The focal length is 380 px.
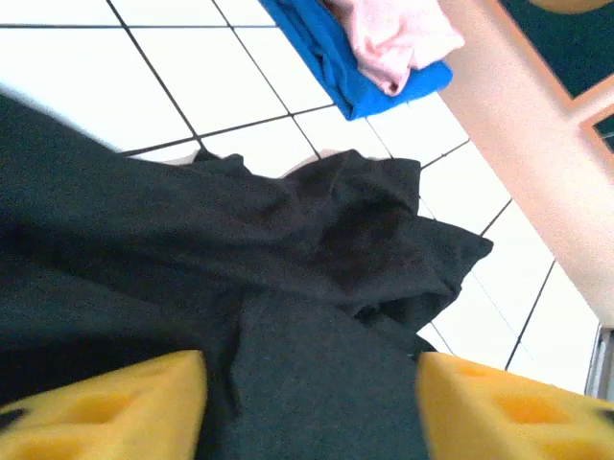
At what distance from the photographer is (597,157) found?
49.1 cm

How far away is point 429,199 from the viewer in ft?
1.311

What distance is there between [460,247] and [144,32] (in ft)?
0.920

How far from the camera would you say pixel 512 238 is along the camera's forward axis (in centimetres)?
46.8

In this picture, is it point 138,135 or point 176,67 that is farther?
point 176,67

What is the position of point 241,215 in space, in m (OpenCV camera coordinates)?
(-0.037, -0.010, 0.218)

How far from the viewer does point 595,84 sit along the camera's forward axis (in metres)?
0.468

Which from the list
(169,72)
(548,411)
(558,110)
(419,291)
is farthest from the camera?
(558,110)

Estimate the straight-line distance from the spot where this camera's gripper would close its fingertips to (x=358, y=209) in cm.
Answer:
21.2

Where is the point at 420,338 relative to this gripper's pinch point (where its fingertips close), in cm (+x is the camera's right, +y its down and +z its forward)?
(8.1, 4.1, 17.5)

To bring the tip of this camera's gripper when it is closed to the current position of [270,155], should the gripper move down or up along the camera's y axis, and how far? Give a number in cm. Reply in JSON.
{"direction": "up", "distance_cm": 9.4}

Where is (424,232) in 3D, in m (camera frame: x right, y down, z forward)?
(0.082, 0.000, 0.261)

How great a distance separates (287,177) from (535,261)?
36.4 centimetres

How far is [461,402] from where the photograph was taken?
0.070 m

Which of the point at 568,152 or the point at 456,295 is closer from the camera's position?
the point at 456,295

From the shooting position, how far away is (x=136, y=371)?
3.09 inches

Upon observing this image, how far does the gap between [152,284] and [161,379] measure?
10.9 cm

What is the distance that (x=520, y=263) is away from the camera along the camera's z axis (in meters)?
0.451

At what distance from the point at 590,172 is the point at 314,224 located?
0.445m

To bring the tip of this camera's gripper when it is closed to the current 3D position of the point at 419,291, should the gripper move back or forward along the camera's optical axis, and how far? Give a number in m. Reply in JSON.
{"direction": "forward", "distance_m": 0.140}

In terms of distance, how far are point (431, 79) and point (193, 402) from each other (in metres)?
0.485

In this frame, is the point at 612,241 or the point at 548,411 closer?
the point at 548,411

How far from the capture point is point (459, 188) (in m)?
0.446

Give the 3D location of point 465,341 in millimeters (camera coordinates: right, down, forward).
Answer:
(142, 97, 333)

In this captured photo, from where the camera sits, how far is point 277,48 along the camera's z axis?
1.205ft

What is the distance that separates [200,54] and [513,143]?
443 millimetres

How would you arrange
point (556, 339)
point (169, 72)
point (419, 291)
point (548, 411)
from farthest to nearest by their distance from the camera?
point (556, 339) > point (169, 72) > point (419, 291) > point (548, 411)
